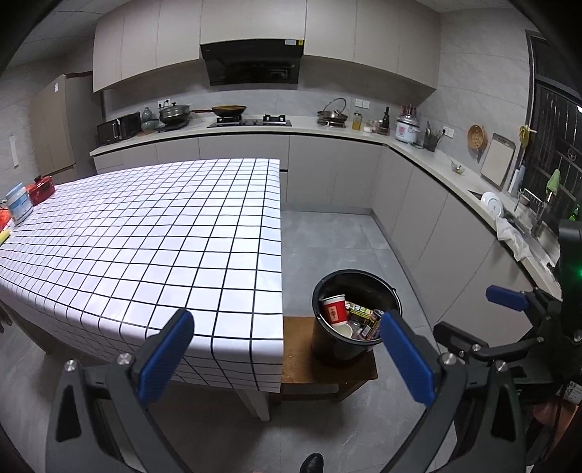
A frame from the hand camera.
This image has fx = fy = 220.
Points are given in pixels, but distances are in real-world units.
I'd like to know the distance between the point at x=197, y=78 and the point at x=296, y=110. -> 1.11 m
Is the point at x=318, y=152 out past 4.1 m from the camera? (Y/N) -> N
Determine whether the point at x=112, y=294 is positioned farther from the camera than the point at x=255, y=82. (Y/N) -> N
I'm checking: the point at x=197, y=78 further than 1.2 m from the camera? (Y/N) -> Y
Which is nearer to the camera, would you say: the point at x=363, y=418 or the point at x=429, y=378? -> the point at x=429, y=378
